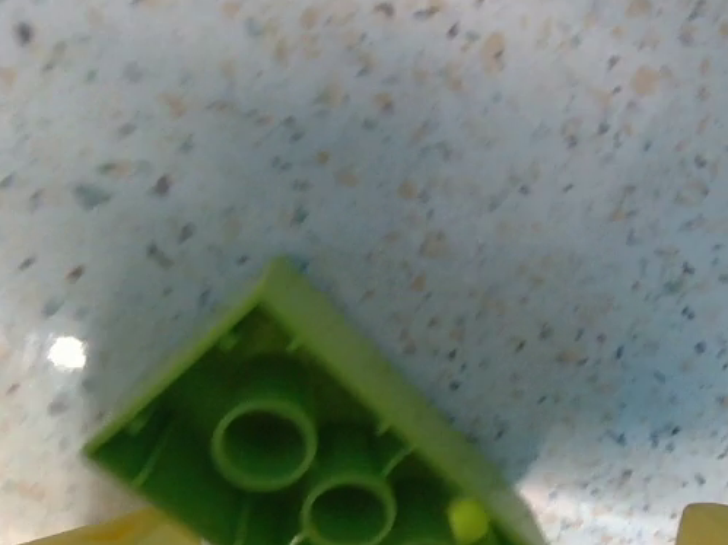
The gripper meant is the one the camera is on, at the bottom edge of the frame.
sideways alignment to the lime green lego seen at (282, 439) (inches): left by 0.9
